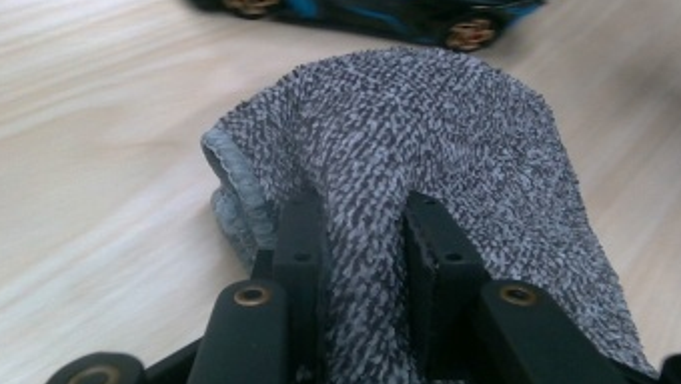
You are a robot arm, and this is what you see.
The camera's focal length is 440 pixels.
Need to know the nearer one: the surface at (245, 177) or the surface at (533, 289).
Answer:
Between the surface at (533, 289) and the surface at (245, 177), the nearer to the camera turns out to be the surface at (533, 289).
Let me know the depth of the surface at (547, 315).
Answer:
From the lens, the surface at (547, 315) is about 0.062 metres away.
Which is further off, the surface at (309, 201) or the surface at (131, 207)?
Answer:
Comparing the surface at (309, 201) with the surface at (131, 207), the object at greater depth is the surface at (131, 207).
